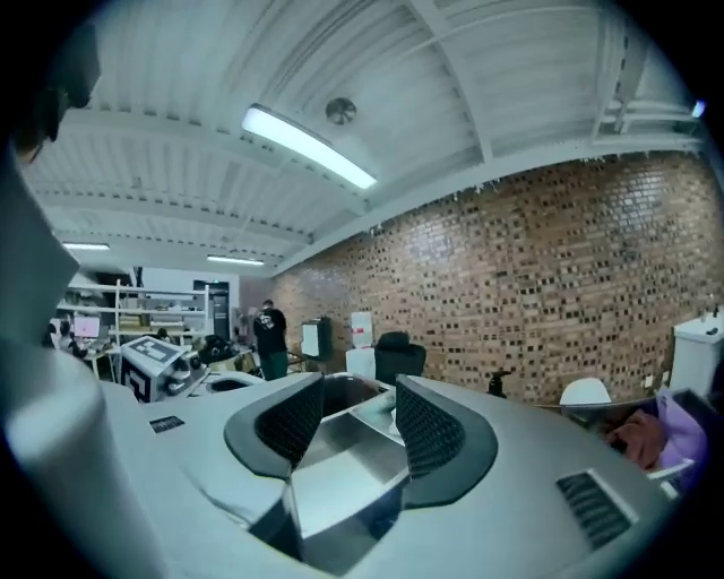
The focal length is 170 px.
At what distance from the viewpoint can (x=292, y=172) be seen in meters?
2.322

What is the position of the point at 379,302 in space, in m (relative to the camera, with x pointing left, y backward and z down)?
(-0.491, -3.267, 0.132)

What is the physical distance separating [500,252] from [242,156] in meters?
3.804

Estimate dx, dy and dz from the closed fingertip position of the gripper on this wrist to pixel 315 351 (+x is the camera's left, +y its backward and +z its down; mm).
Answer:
(696, -2866, 948)

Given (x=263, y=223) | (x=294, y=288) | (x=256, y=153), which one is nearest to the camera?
(x=256, y=153)

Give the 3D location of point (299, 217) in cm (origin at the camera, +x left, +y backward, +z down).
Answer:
(138.6, -400.5, -198.0)

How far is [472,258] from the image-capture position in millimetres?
2180

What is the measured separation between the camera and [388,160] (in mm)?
2401

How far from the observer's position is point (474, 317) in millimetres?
2122

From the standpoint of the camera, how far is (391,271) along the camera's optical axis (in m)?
3.114

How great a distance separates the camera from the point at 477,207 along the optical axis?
6.893 ft

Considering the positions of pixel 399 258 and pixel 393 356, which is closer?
pixel 393 356

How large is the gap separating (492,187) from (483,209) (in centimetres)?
42.0

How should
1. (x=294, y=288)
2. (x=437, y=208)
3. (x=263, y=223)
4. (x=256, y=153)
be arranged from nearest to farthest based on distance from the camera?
(x=256, y=153), (x=437, y=208), (x=263, y=223), (x=294, y=288)

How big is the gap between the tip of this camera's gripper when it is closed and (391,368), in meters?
2.132

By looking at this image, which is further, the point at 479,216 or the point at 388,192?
the point at 388,192

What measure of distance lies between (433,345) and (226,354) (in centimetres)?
339.7

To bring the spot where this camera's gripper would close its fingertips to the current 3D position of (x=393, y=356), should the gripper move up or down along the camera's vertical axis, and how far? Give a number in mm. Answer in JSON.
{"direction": "down", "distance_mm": 706}

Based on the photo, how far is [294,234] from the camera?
15.607ft

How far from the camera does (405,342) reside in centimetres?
197.6

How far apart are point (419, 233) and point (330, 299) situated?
8.441 ft

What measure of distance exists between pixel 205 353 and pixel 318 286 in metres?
3.105

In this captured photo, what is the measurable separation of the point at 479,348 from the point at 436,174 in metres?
2.985

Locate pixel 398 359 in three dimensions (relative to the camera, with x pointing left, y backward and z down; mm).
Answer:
(-544, -1977, 772)

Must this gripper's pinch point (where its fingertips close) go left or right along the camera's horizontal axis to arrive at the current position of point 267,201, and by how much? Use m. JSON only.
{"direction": "left", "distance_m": 1.882}

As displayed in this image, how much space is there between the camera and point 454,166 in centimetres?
230.8

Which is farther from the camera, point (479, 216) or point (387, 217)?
point (387, 217)
